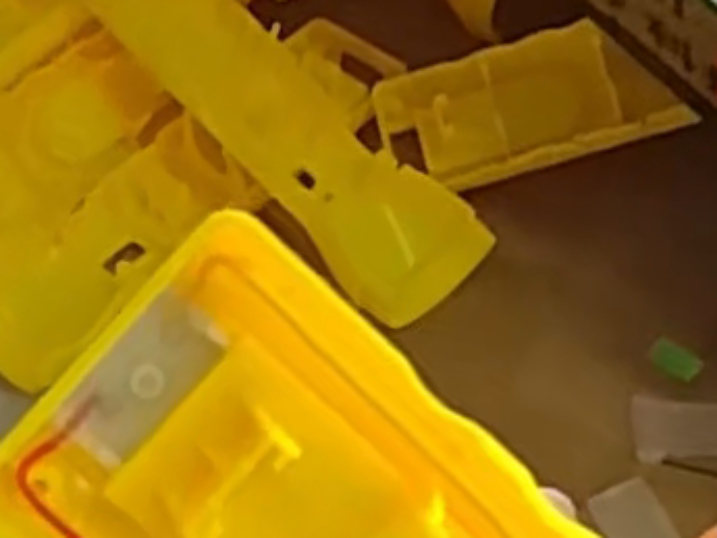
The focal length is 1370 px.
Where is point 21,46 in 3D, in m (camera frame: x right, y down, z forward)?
(-0.108, -0.072, 0.436)

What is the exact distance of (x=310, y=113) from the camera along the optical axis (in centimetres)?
42.2

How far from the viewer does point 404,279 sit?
408 mm

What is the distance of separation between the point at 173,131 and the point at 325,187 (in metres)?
0.060

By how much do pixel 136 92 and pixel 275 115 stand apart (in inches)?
2.25

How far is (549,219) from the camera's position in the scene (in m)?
0.423

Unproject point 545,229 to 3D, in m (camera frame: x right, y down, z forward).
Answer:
(0.057, -0.012, 0.423)

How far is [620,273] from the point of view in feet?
1.361

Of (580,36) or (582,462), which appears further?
(580,36)

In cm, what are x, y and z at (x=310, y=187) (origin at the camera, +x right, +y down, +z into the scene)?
(-1.4, -2.4, 41.2)

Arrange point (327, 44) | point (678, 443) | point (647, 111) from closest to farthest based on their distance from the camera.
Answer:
point (678, 443) < point (647, 111) < point (327, 44)

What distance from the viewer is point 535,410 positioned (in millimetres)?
398

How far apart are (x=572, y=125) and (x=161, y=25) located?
13.2cm

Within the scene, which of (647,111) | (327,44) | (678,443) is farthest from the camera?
(327,44)

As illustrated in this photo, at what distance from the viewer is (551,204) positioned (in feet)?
1.392

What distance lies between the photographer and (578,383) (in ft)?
1.316

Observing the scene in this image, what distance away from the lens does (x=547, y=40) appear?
43.9 cm

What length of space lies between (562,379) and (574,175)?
0.065m

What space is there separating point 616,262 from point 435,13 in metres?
0.122

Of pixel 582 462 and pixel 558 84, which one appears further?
pixel 558 84

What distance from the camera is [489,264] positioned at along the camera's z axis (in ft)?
1.373
